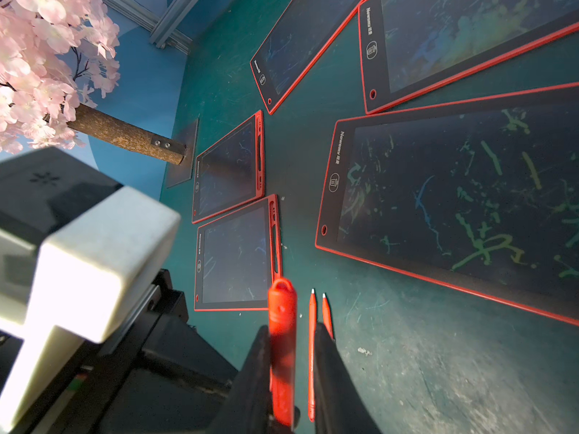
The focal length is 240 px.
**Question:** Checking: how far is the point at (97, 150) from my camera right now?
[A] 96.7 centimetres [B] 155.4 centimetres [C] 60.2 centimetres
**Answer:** [C]

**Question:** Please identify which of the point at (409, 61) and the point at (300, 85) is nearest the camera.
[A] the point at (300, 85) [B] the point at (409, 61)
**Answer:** [B]

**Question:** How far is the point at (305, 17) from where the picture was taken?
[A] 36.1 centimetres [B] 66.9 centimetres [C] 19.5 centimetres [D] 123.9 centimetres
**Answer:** [A]

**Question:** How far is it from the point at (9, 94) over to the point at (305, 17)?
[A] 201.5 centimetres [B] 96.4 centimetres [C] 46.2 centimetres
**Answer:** [C]

